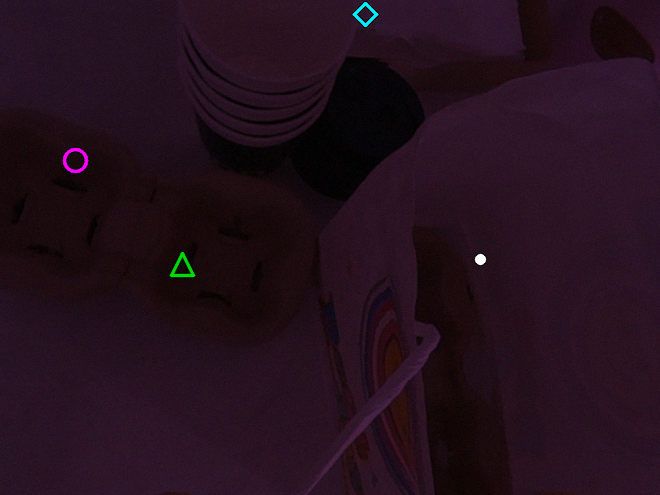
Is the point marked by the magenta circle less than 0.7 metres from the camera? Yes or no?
yes
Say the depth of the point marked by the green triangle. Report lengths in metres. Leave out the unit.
0.412
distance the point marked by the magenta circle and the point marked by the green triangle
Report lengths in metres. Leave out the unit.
0.091
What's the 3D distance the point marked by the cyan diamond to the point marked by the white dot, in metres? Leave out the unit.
0.198
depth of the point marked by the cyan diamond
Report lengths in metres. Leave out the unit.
0.458
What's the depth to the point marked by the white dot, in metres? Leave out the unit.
0.428
